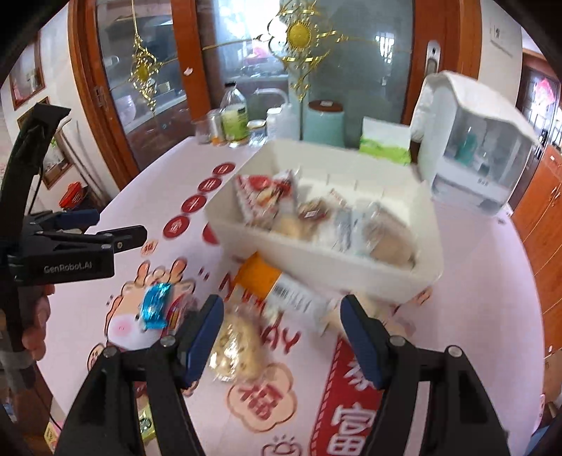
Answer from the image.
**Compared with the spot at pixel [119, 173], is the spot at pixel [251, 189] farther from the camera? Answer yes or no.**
No

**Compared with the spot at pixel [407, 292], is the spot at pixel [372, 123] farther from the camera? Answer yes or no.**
Yes

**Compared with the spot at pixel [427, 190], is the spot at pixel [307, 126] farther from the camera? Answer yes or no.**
Yes

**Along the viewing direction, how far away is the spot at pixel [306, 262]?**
25.3 cm

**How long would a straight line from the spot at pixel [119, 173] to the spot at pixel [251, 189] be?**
116.0 cm

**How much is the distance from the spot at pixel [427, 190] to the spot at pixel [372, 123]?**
25.5 cm

